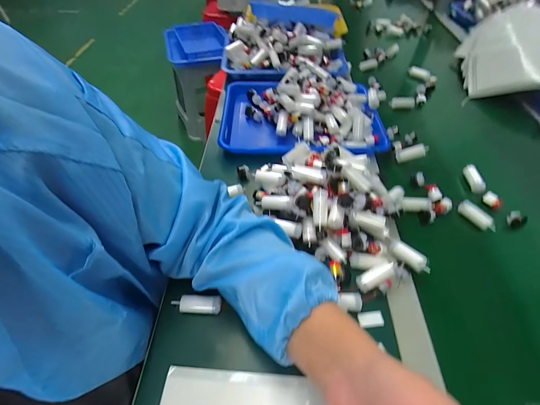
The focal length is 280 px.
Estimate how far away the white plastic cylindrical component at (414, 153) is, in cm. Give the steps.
Edges: (395, 157), (428, 148)
Real span: about 6.6 cm
Span in pixels = sqrt((428 - 395)^2 + (157 - 148)^2) = 34 px
Distance from the camera = focal length * real span / span in pixels = 280 * 6.6 / 34 = 54.4 cm
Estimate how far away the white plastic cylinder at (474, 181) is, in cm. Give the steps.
Edges: (466, 165), (482, 194)
Real span: about 5.9 cm
Span in pixels = sqrt((482 - 466)^2 + (194 - 165)^2) = 33 px
Distance from the camera = focal length * real span / span in pixels = 280 * 5.9 / 33 = 50.1 cm
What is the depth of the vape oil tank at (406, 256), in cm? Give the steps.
Edges: (389, 244), (430, 270)
Real span: about 6.6 cm
Span in pixels = sqrt((430 - 389)^2 + (270 - 244)^2) = 49 px
Distance from the camera = focal length * real span / span in pixels = 280 * 6.6 / 49 = 37.7 cm
